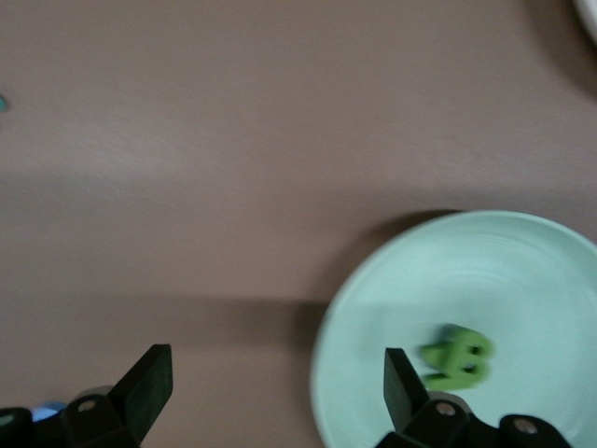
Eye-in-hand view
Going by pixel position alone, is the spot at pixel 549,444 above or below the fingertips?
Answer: below
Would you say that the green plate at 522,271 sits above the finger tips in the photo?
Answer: yes
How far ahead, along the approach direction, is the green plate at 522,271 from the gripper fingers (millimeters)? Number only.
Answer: 61
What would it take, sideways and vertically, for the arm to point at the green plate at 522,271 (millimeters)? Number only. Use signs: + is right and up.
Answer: 147, 30
